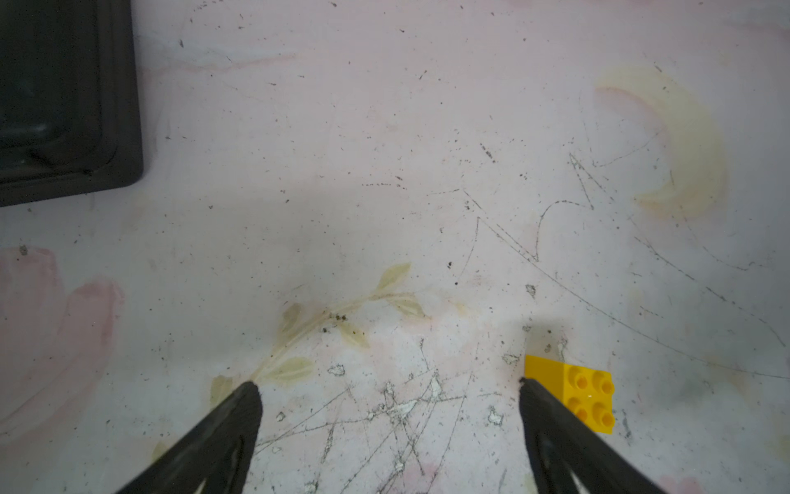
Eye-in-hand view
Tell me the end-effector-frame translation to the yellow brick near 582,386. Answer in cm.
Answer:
Move 11.2 centimeters right, 5.6 centimeters down and 4.6 centimeters forward.
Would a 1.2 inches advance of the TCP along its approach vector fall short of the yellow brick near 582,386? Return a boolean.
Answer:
true
